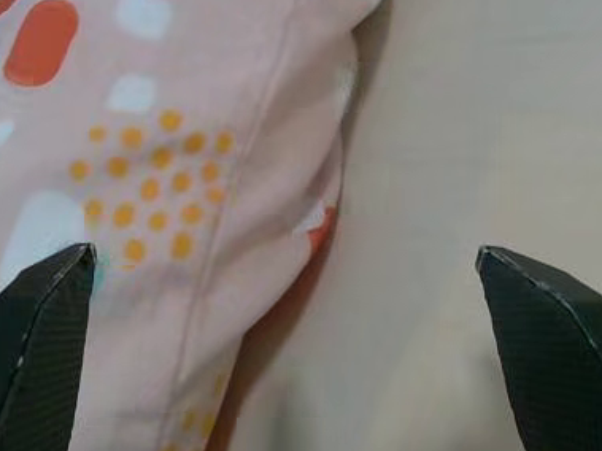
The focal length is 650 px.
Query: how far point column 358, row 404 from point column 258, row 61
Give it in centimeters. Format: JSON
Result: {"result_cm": 11.8}
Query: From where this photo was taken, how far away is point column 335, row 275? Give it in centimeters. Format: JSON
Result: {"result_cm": 22.6}
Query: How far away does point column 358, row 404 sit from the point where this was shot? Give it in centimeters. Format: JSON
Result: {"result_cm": 19.9}
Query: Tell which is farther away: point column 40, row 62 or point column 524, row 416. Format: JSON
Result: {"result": "point column 40, row 62"}
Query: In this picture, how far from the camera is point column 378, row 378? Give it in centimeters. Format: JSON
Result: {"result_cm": 20.0}
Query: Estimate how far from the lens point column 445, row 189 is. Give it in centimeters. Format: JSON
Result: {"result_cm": 21.9}
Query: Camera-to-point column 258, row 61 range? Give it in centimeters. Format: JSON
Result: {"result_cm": 22.4}
